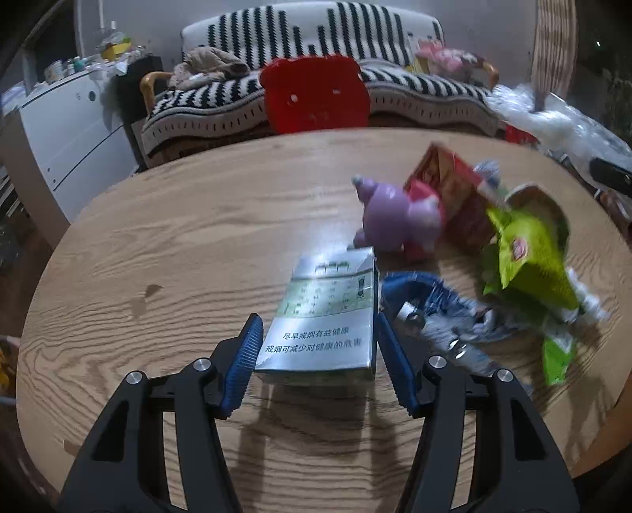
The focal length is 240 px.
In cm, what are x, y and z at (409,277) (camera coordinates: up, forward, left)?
(-1.3, 14.4, -5.7)

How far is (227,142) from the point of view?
0.836 meters

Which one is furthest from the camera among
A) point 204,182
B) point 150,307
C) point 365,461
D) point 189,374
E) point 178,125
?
point 178,125

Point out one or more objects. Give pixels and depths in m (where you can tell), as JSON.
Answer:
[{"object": "blue wrapper", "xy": [427, 300], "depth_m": 0.136}, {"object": "red chair", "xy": [314, 93], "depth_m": 0.583}, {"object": "green snack bag", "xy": [529, 257]}, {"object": "silver cigarette pack", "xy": [328, 316], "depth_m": 0.125}, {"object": "white cabinet", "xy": [67, 130]}, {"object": "red box", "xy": [454, 190], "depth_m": 0.175}]

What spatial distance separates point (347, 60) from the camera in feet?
1.770

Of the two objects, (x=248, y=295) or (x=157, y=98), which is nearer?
(x=248, y=295)

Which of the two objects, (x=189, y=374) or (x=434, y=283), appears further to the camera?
(x=434, y=283)

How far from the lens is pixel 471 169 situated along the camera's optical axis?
16.7 cm

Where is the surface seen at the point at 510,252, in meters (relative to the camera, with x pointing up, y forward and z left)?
(0.002, 0.114, -0.118)

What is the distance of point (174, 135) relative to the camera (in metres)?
0.766

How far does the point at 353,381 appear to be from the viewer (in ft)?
0.330

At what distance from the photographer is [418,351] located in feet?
0.271

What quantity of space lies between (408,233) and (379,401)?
11.7 centimetres

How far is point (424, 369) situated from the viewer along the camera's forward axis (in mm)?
73

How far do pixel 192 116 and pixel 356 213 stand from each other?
0.862 m

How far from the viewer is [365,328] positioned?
0.112m

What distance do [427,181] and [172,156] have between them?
1065 mm

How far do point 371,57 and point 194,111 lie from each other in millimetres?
995
